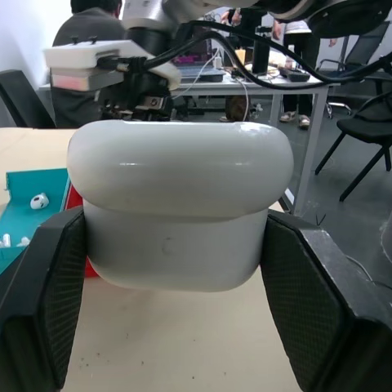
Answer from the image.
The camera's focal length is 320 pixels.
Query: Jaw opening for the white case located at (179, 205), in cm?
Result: I'd estimate 4.9 cm.
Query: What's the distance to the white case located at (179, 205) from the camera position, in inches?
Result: Roughly 3.0 in from the viewpoint.
